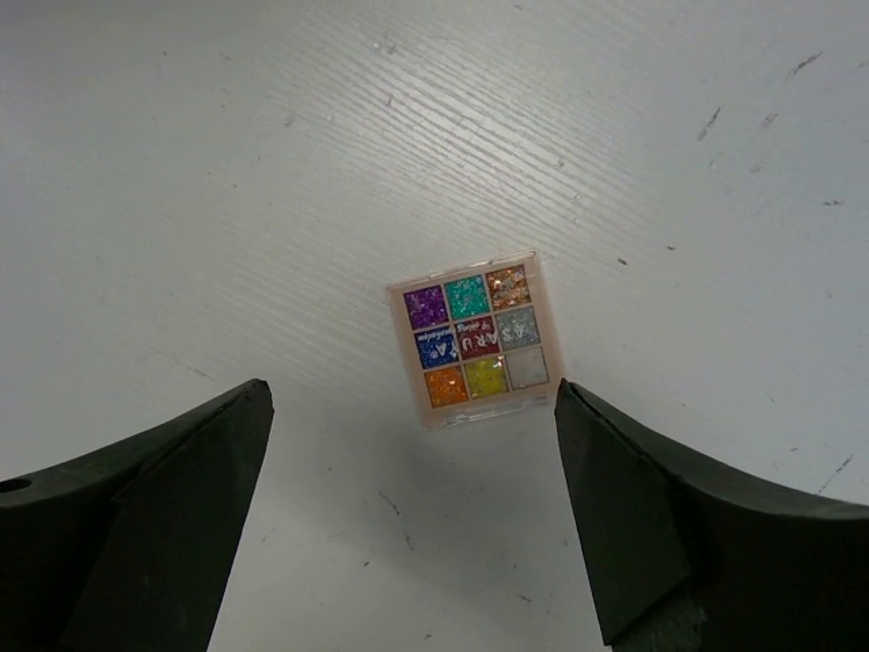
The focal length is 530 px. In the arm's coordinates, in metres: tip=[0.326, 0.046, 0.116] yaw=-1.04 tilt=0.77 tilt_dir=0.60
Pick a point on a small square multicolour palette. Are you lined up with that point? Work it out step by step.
Small square multicolour palette: pixel (475, 322)
Where the gripper would land if it went straight down: (436, 344)
Gap right in the image: about 0.018 m
Gap up in the image: about 0.010 m
Image right, in the arm's axes = (cos(yaw), sin(yaw)) = (cos(-1.04), sin(-1.04)) = (0.506, -0.862)
Image up, in the arm's axes = (-sin(yaw), cos(yaw)) = (0.862, 0.506)
Move = gap right * image right + gap up * image up = 0.018 * (0.506, -0.862) + 0.010 * (0.862, 0.506) = (0.018, -0.010) m
Goal = tip + move = (0.326, 0.046) + (0.018, -0.010) = (0.344, 0.036) m
Length of the move = sqrt(0.018^2 + (-0.010)^2) = 0.021 m
Lined up (within 0.02 m)? 0.021 >= 0.02, so no
